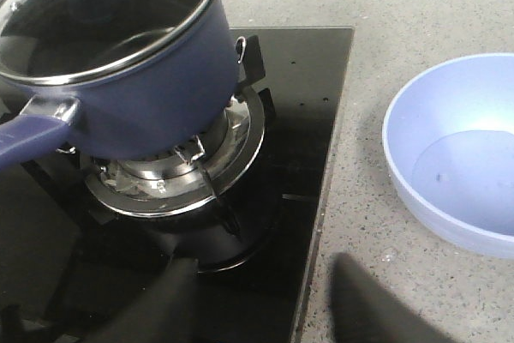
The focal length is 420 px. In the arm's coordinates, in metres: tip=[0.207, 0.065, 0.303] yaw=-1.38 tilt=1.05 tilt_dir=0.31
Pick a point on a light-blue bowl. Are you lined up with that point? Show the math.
Light-blue bowl: pixel (467, 151)
Where the gripper would land if it went straight down: below the picture
Offset right in the picture ~ 0.128 m
Offset up in the picture ~ 0.167 m
Picture right, in the arm's axes = (cos(yaw), sin(yaw)) = (cos(-1.38), sin(-1.38)) = (0.190, -0.982)
Picture up, in the arm's axes = (-sin(yaw), cos(yaw)) = (0.982, 0.190)
Move = offset right * picture right + offset up * picture up = 0.128 * (0.190, -0.982) + 0.167 * (0.982, 0.190) = (0.188, -0.094) m
Target = tip + move = (0.207, 0.065) + (0.188, -0.094) = (0.395, -0.029) m
Distance to move = sqrt(0.188**2 + (-0.094)**2) = 0.210 m
Lined up (within 0.02 m)? 0.210 >= 0.02, so no
